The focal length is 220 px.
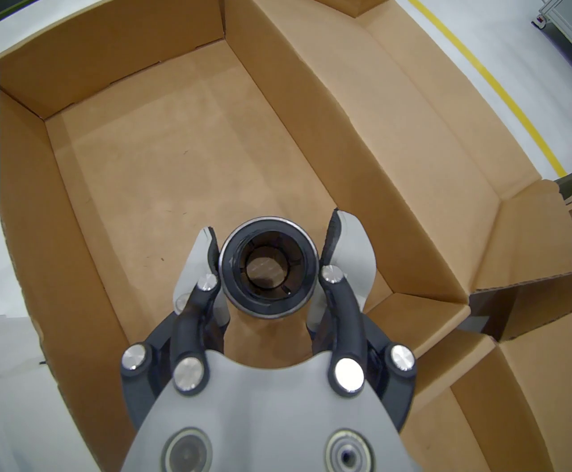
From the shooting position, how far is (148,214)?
7.04 inches

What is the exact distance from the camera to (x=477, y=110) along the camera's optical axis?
235 mm

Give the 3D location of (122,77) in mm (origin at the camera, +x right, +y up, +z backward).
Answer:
(-151, 148, -199)

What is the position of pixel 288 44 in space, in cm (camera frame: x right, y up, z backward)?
(0.8, 12.8, -14.2)

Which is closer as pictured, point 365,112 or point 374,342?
point 374,342

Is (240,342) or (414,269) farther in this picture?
(240,342)

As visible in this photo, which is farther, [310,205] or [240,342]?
[310,205]

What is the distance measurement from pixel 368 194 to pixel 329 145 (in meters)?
0.047

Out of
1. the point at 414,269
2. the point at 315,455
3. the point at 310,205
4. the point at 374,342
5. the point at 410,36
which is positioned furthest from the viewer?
the point at 410,36

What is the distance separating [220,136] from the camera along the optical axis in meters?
0.195

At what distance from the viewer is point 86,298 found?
144 millimetres

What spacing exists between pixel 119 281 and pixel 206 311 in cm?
13.4

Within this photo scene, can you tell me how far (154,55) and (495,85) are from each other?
1803 millimetres

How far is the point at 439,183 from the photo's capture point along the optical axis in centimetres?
14.1

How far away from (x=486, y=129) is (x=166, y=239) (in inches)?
14.61

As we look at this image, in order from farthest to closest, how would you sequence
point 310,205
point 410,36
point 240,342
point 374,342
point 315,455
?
point 410,36, point 310,205, point 240,342, point 374,342, point 315,455

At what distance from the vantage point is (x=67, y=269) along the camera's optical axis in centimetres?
14.1

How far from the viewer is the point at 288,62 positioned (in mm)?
151

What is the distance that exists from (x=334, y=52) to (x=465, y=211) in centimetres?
15.8

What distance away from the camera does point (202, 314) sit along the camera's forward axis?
7.6 centimetres

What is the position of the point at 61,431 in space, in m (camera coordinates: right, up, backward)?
(-0.168, -0.160, -0.145)

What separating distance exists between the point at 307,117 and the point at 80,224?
206 mm

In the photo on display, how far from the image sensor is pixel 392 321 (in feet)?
0.466
